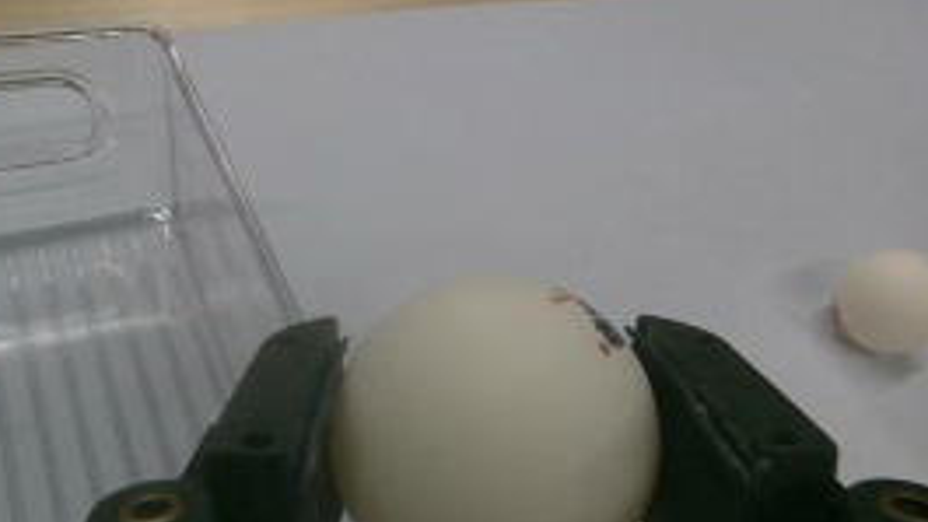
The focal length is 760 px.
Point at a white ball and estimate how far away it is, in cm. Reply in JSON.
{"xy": [894, 292], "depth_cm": 27.0}
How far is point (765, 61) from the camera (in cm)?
42.6
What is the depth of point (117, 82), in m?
0.232
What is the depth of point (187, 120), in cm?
21.3
